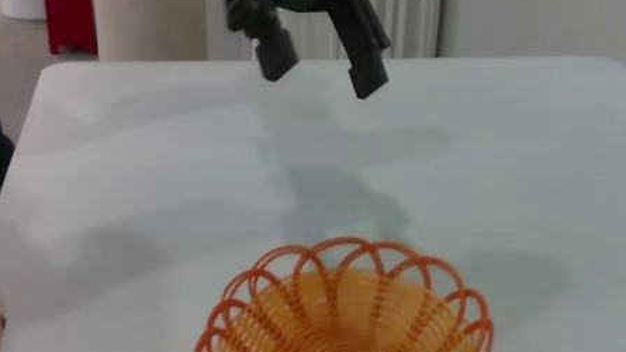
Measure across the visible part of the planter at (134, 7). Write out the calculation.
True size ≈ 29.6 cm
Edges: (96, 7), (204, 7)
Apparent size = 204 - 96 = 108 px
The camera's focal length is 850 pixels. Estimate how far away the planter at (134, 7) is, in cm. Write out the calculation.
Depth = focal length × true size / apparent size = 850 × 29.6 / 108 = 233.0 cm
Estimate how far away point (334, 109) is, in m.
0.748
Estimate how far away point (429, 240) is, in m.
0.538
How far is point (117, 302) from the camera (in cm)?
46.5
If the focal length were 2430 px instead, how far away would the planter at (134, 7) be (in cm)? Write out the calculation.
Depth = focal length × true size / apparent size = 2430 × 29.6 / 108 = 666.0 cm
